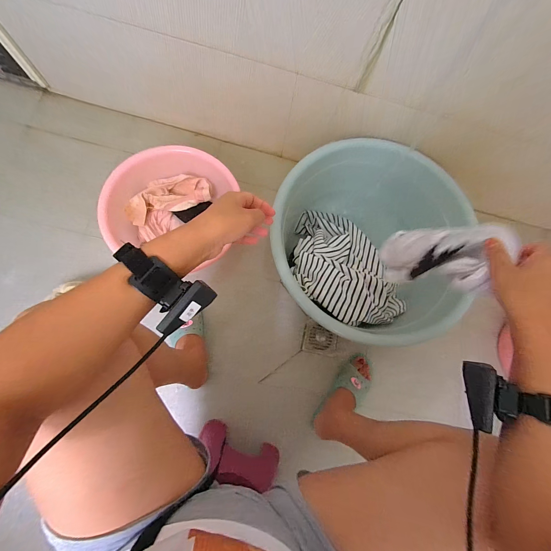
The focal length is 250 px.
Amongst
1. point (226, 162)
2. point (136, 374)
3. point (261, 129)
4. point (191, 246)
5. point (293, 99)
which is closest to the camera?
point (191, 246)

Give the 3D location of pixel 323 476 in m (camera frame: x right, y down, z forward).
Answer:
(0.083, 0.347, 0.440)

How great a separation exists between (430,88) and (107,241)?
0.835 m

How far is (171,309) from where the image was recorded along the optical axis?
28.1cm

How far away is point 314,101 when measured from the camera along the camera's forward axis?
662 mm

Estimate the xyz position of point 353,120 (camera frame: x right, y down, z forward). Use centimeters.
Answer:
(21.1, -42.2, 69.2)

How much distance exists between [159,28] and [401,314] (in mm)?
934

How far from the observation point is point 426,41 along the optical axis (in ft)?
1.584

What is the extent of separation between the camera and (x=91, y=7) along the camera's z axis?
23.02 inches

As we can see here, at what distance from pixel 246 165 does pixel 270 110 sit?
0.224 metres

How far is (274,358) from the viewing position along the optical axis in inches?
29.61

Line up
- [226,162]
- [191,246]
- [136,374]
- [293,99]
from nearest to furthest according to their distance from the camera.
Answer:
[191,246] → [136,374] → [293,99] → [226,162]

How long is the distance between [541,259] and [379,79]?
498mm

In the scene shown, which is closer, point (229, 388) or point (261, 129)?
point (229, 388)

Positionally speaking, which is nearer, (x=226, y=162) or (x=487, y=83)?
(x=487, y=83)

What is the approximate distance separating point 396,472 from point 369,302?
32.1 cm

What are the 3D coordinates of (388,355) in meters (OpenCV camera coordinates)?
(0.324, 0.228, 0.729)

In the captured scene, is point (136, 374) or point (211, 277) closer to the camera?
point (136, 374)

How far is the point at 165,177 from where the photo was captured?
0.789 metres

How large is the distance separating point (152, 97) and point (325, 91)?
0.520 m

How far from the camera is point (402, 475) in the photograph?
396 millimetres

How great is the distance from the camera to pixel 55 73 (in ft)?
2.541

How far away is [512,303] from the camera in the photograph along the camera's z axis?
310mm
